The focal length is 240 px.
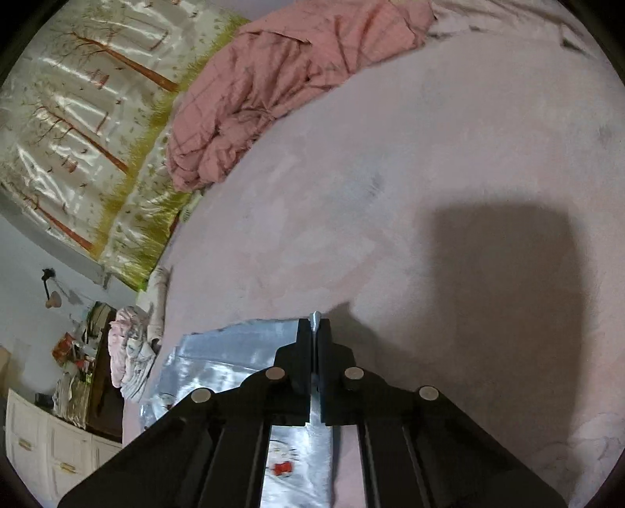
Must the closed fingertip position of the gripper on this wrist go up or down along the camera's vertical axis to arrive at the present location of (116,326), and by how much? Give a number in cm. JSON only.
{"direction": "down", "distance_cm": 10.8}

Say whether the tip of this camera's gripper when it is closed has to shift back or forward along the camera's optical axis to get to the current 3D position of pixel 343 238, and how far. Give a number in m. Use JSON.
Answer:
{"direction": "forward", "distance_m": 0.032}

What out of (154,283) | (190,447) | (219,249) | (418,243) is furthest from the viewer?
(154,283)

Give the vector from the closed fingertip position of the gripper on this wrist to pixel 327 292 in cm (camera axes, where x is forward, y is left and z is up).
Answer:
(2.1, -0.9, 1.9)

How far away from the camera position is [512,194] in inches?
3.15

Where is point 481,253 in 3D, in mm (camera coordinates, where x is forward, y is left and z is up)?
(87, -74, 4)

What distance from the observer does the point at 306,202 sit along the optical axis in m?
0.221

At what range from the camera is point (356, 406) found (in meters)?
0.066

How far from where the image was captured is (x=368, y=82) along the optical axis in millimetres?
250

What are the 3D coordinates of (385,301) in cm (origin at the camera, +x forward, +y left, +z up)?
(11.5, -3.7, -1.9)

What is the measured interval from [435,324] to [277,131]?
1.647 feet

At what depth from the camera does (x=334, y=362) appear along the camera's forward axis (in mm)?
87

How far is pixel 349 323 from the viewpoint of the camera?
0.415ft

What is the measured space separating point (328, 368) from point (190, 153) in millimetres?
788

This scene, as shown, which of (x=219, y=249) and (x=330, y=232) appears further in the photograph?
(x=219, y=249)

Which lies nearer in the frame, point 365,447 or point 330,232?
point 365,447

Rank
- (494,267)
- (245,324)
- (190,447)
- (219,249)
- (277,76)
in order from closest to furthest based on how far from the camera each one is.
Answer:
1. (190,447)
2. (494,267)
3. (245,324)
4. (219,249)
5. (277,76)

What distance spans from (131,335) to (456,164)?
62.1 centimetres

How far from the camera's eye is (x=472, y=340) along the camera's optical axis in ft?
0.252

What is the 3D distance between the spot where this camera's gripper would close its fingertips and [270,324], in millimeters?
56

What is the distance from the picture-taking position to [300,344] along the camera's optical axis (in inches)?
3.92

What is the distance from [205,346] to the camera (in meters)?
0.246

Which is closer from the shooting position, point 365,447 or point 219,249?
point 365,447

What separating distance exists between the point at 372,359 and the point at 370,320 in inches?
0.79

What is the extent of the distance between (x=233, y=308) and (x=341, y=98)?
0.314 m

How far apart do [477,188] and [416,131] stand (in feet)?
0.260

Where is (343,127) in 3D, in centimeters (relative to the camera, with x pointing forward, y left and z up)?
(23.6, -3.5, 15.0)
